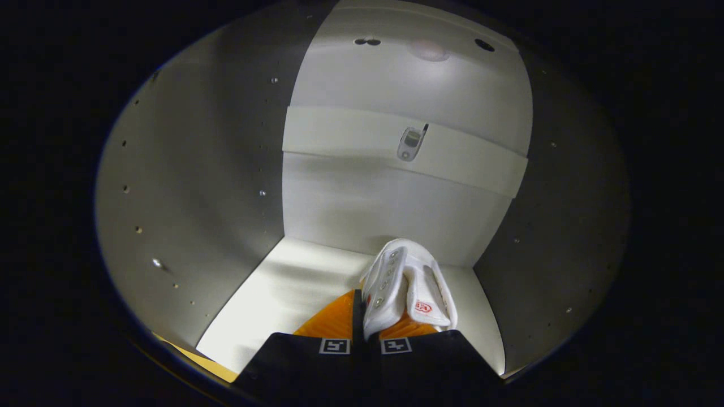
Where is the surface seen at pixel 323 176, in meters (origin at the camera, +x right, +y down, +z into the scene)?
(-0.056, -0.050, 0.229)

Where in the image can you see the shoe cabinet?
(186, 186)

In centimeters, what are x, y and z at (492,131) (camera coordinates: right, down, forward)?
(16.1, -11.7, 17.7)

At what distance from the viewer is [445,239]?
10.07 inches

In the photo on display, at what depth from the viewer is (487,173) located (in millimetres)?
202

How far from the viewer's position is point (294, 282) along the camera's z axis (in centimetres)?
19.9

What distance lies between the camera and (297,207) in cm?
25.5

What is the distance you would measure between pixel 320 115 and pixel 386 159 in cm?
10.2

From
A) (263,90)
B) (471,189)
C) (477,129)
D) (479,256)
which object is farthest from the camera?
(479,256)

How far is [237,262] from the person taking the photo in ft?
0.53

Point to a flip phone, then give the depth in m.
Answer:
[410,144], 0.200 m

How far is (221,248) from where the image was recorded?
0.13 meters

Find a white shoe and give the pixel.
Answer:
[404,282]

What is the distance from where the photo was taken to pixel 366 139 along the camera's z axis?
0.20 m

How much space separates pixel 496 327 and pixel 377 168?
293 millimetres

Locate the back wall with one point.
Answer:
(373,198)

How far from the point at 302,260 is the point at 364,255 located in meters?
0.10

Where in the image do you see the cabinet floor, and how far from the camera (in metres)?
(294,288), 0.190 metres

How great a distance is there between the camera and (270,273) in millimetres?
203

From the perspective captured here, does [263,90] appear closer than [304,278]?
Yes

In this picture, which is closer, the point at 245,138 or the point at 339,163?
the point at 245,138

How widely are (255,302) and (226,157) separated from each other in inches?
6.78
